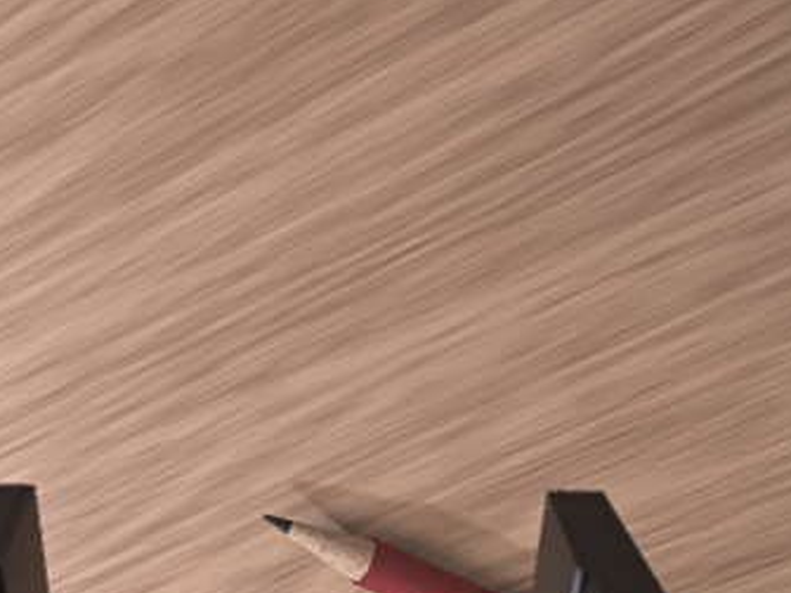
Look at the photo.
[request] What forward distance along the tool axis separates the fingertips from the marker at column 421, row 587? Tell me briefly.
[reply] 13.0 centimeters or so.
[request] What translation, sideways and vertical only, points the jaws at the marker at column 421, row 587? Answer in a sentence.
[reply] Shift 4.3 centimeters to the right and 11.6 centimeters down.
